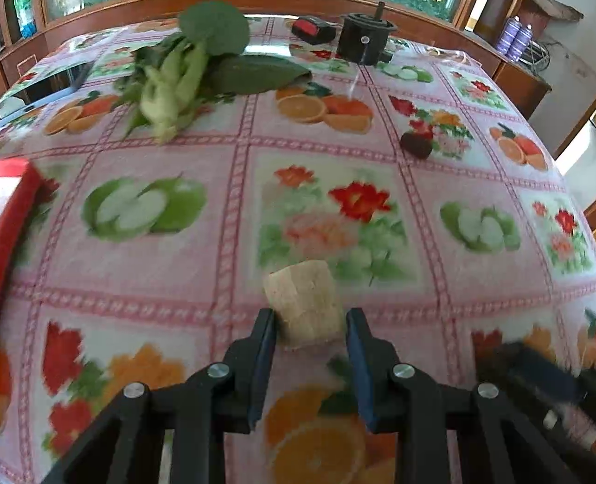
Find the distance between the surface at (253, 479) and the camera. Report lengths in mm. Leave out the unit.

91

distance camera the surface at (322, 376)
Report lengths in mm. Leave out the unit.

120

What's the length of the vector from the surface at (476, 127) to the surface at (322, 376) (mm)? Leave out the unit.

302

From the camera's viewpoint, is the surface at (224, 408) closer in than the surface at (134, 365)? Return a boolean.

true

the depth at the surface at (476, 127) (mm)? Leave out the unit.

256

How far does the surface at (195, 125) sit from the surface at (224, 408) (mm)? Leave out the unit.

192

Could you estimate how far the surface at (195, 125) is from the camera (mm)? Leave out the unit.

193

